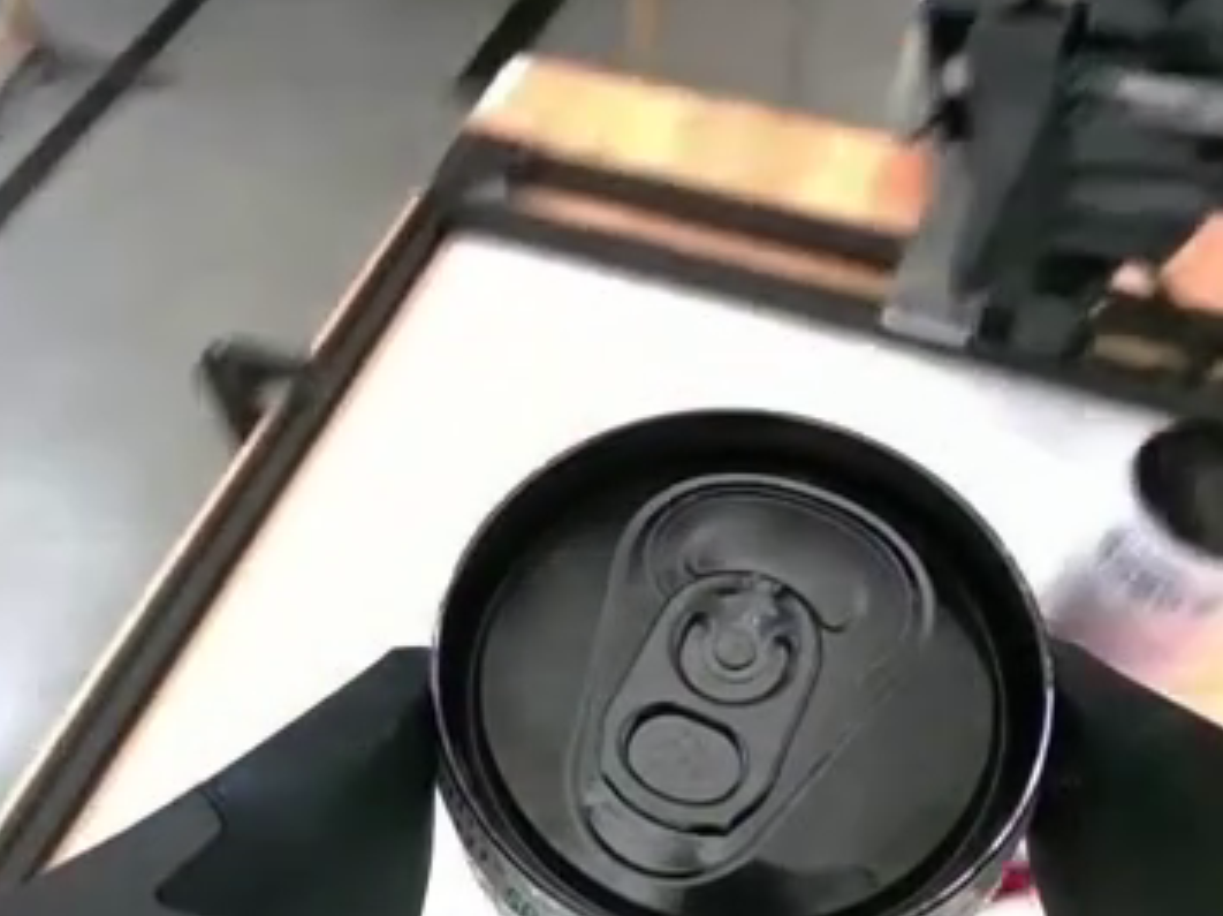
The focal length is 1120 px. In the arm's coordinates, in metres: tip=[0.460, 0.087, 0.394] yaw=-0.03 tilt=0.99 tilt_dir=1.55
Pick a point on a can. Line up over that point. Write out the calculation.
Can: pixel (734, 713)
Where the gripper would land: (700, 692)
Gap right in the image ≈ 0.001 m
Gap up in the image ≈ -0.008 m
Image right, in the arm's axes = (cos(yaw), sin(yaw)) = (cos(-0.03), sin(-0.03)) = (1.000, -0.030)
Image up, in the arm's axes = (-sin(yaw), cos(yaw)) = (0.030, 1.000)
Move = gap right * image right + gap up * image up = 0.001 * (1.000, -0.030) + (-0.008) * (0.030, 1.000) = (0.001, -0.008) m
New position = tip + move = (0.460, 0.087) + (0.001, -0.008) = (0.461, 0.079) m
Distance to move = sqrt(0.001^2 + (-0.008)^2) = 0.008 m
Lined up to begin with (within 0.02 m)? 0.008 < 0.02, so yes
